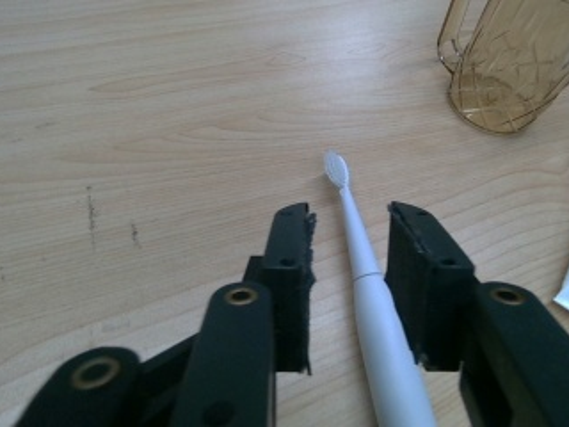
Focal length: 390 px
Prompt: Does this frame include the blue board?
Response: no

